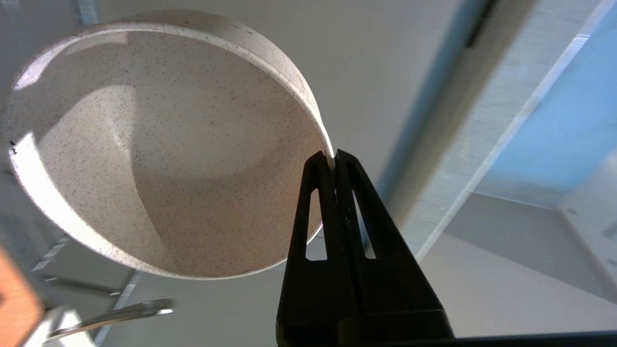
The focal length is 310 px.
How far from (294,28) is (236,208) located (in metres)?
0.143

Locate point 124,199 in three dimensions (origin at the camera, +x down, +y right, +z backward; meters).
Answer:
(0.012, -0.096, -0.163)

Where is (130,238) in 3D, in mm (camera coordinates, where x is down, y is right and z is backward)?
(32, -91, -160)

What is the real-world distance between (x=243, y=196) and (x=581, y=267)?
40.74 inches

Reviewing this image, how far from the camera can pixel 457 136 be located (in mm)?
267

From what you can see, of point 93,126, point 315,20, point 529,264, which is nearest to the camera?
point 93,126

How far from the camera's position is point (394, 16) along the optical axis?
22.5 cm

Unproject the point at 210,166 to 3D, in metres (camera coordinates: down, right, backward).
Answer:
(-0.006, -0.057, -0.184)

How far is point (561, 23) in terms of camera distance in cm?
20.5

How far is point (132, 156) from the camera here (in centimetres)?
16.6

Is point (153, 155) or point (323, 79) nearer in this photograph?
point (153, 155)

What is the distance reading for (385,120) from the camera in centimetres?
28.1

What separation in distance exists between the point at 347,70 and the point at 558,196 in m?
1.063

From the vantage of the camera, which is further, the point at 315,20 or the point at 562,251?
the point at 562,251

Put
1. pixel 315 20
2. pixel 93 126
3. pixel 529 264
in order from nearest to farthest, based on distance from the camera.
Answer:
pixel 93 126 < pixel 315 20 < pixel 529 264

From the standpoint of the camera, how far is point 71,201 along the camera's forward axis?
0.142 meters

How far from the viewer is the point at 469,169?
0.285 m

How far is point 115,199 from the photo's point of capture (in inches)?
6.28

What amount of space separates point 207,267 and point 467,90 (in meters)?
0.239

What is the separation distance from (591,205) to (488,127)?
0.951 m

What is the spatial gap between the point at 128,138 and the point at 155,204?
38 millimetres

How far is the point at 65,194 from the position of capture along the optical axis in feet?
0.458

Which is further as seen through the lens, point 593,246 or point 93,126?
point 593,246
